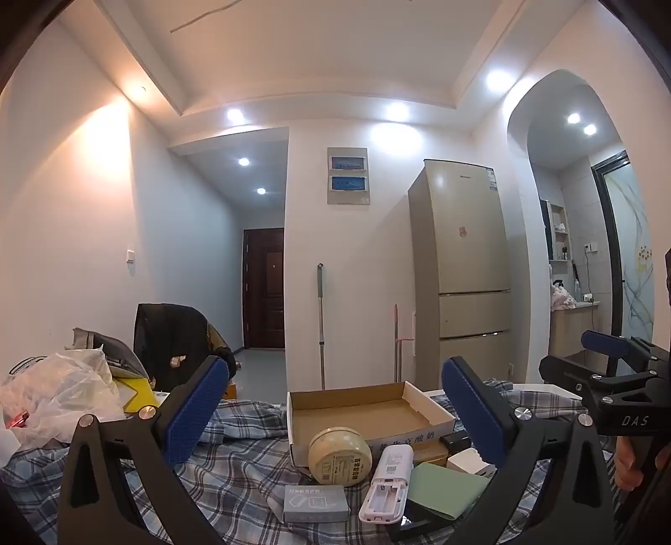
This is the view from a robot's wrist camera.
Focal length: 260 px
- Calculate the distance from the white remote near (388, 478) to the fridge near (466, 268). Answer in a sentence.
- The straight-line distance between the white remote near (388, 478) and the fridge near (466, 268) is 1.364 metres.
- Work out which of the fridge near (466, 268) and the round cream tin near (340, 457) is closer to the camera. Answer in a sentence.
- Of the round cream tin near (340, 457) and the fridge near (466, 268), the one nearer the lens is the round cream tin.
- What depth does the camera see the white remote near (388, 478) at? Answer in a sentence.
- From where the picture was taken, the white remote near (388, 478) is about 0.205 metres away.
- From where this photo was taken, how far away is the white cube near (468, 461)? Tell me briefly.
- The white cube near (468, 461) sits 0.227 metres from the camera.
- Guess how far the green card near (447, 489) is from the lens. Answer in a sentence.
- The z-distance from the camera to the green card near (447, 489) is 0.180 metres.
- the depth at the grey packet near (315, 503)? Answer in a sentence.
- The distance from the camera to the grey packet near (315, 503) is 0.184 metres.
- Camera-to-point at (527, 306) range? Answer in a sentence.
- In this image, the depth of the point at (527, 306) is roughly 1.429 metres.
